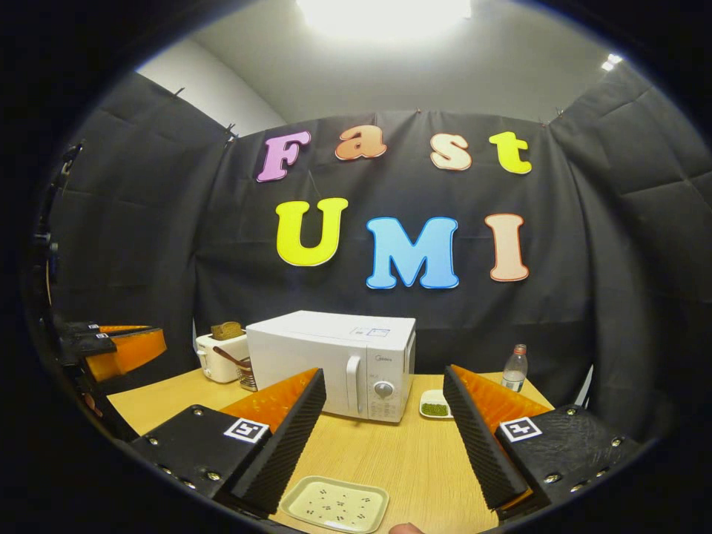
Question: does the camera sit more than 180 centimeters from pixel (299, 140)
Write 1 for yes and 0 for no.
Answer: 0

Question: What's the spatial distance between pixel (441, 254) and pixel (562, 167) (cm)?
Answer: 76.2 centimeters.

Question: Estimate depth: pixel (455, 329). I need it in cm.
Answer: 78.9 centimeters.

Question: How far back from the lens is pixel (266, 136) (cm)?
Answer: 111.5 centimeters.

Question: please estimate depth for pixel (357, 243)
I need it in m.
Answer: 0.923 meters.

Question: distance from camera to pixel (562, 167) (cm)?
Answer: 66.1 centimeters.

